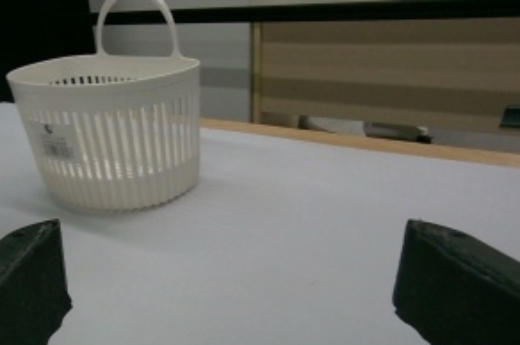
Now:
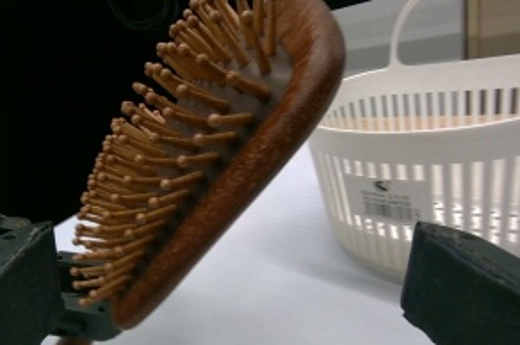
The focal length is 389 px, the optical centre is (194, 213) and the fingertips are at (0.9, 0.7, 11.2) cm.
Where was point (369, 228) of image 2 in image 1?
[51, 167]
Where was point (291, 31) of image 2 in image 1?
out of view
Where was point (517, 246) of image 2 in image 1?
[130, 183]
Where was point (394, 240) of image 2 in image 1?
[65, 177]
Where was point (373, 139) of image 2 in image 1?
[38, 89]
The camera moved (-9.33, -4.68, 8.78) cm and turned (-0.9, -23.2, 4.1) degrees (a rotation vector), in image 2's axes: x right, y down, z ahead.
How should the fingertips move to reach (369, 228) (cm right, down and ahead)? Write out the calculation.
Match in image 1: (51, 167)
Lens distortion: small
Corrected for the turn = (51, 167) rotated by (0.9, 23.2, -4.1) degrees = (211, 168)
Shift in x = 211 - 369 = -158 px
Pixels from centre = 211 - 194 = 17 px
Depth = (focal length · move right - pixels from centre · move ahead) / shift = (389 · (-9.33) - 17 · 8.78) / (-158) = (-3629.37 - 149.26) / (-158) = -3778.63 / (-158) = 23.9 cm
Right of the camera = (x - centre x) · depth / focal length = (369 - 194) · 23.9 / 389 = 10.8 cm
Down from the camera = (y - centre y) · depth / focal length = (228 - 213) · 23.9 / 389 = 0.9 cm
From the fingertips = (right, down, depth) - fingertips = (10.8, 0.9, 23.9) - (0.9, 0.7, 11.2) = (9.9, 0.2, 12.7) cm
Would closing now pinch that exact spot? no
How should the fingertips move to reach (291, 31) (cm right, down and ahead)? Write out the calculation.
Match in image 1: out of view, so can't triangulate
Depth by eye ≈ 10.4 cm
Right of the camera = (x - centre x) · depth / focal length = (291 - 194) · 10.4 / 389 = 2.6 cm
Down from the camera = (y - centre y) · depth / focal length = (31 - 213) · 10.4 / 389 = -4.9 cm
From the fingertips = (right, down, depth) - fingertips = (2.6, -4.9, 10.4) - (0.9, 0.7, 11.2) = (1.7, -5.6, -0.8) cm
Would closing now pinch that exact spot? no
